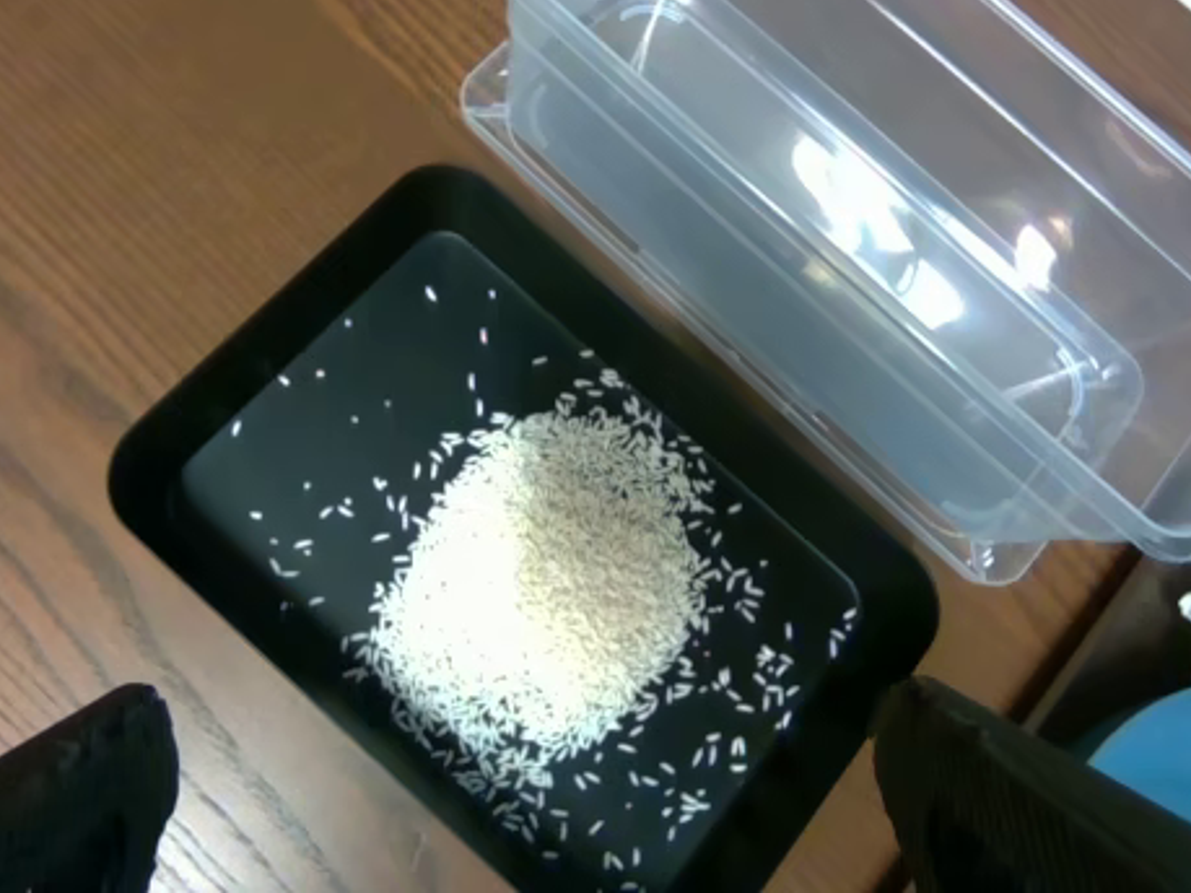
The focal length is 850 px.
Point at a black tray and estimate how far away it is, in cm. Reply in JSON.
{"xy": [354, 323], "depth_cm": 35.5}
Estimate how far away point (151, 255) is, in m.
0.355
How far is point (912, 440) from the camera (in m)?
0.329
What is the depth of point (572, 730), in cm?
32.8
